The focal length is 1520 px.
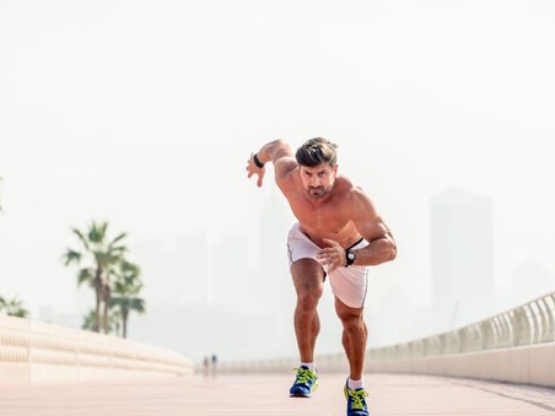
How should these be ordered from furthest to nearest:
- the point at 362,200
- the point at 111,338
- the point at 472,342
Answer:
the point at 111,338, the point at 472,342, the point at 362,200

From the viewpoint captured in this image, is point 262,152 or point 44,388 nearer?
point 262,152

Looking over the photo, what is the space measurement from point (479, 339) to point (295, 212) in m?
22.2

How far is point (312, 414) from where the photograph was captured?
11.9m

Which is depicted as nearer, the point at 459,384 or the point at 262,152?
the point at 262,152

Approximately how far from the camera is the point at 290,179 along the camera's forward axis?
1128cm

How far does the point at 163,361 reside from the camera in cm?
7262

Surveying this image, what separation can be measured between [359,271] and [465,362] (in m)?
22.5

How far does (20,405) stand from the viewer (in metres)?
14.4

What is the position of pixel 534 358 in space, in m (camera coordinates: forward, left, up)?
(22.44, -3.79, -2.23)

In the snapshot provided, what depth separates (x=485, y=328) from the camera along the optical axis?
104 feet

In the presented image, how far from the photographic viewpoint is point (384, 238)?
34.1 ft

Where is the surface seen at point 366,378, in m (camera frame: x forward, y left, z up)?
(35.01, -2.05, -3.93)

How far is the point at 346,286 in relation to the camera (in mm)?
11215

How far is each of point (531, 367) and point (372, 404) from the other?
8805 mm

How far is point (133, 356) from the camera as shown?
5728 cm

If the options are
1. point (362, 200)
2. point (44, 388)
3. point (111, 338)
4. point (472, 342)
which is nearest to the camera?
point (362, 200)

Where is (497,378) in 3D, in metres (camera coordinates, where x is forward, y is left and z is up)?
(27.31, -3.95, -3.06)

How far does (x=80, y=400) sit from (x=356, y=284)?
5.80m

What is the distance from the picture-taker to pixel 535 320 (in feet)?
76.4

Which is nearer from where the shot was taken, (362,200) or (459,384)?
(362,200)

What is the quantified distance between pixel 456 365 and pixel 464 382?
9091 millimetres

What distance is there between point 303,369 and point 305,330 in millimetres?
313
